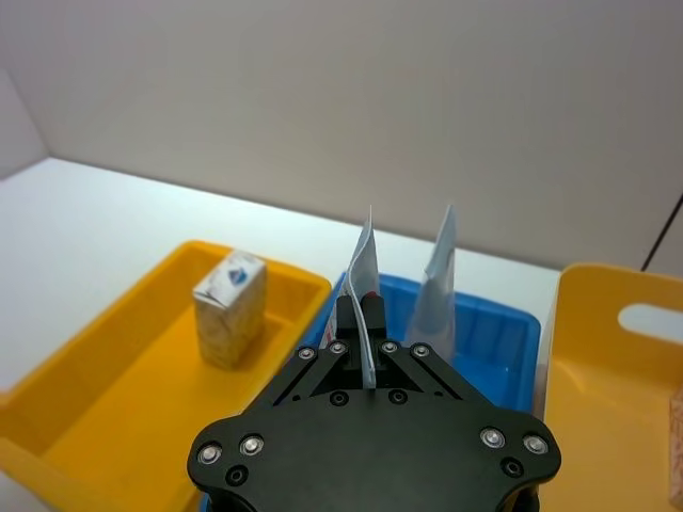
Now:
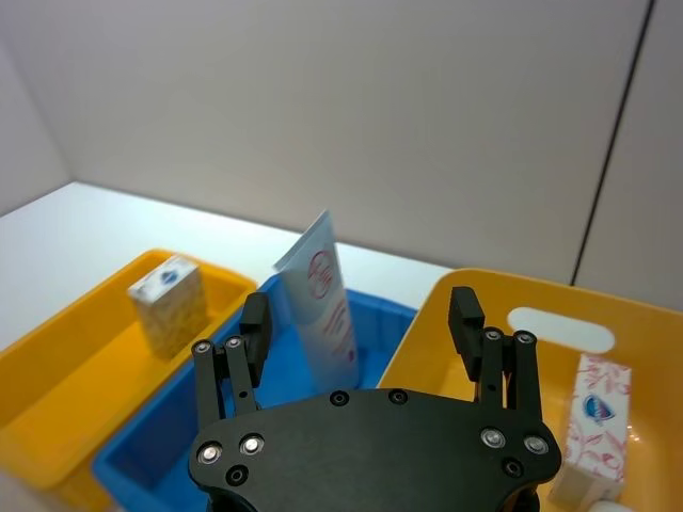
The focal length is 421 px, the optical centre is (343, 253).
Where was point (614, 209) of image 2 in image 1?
out of view
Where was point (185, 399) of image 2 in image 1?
hidden
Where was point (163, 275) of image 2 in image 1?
[231, 274]
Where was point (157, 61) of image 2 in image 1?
[178, 21]
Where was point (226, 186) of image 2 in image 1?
[250, 167]
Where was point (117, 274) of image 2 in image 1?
[155, 271]
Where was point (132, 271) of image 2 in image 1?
[173, 268]
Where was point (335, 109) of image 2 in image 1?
[401, 86]
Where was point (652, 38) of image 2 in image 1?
out of view
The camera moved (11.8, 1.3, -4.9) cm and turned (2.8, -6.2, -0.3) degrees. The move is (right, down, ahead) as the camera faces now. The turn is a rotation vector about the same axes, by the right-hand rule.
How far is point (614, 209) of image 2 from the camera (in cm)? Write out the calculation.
Match in image 1: out of view, so can't triangulate
Depth ≈ 39.7 cm
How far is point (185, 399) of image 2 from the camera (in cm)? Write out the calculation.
Match in image 1: hidden, so can't triangulate
Depth ≈ 35.1 cm
